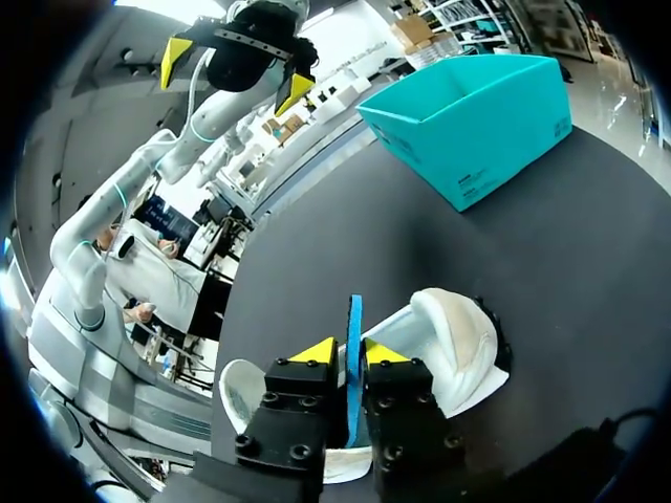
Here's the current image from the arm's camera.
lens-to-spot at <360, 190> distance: 48.2 centimetres
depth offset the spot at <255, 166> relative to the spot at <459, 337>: 384.7 centimetres
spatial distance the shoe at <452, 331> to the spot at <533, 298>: 13.9 centimetres
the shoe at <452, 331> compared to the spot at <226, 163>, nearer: The shoe at <452, 331>
